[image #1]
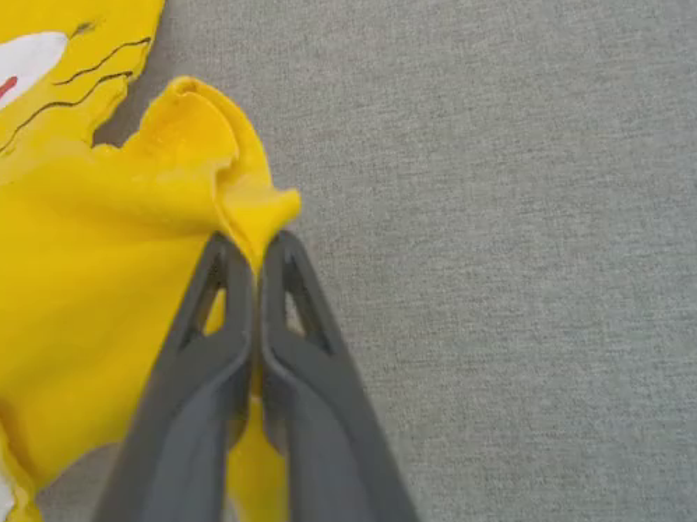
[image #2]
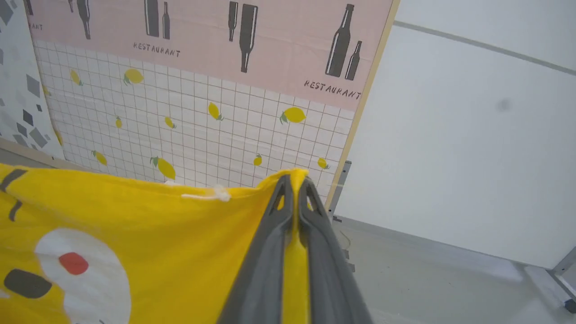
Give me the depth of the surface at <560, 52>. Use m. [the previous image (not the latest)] Somewhere near 0.275 m.
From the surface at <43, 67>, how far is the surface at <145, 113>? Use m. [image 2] Straight line: 0.478 m.
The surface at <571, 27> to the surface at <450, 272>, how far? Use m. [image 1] Best guess: 0.111 m.
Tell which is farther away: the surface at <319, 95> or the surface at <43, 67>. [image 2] My answer is the surface at <43, 67>.
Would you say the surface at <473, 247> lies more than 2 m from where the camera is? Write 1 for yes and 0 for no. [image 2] 0
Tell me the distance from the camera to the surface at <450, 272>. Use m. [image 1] I'd estimate 0.255 m.
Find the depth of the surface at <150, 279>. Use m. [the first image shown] Maybe 0.127 m.
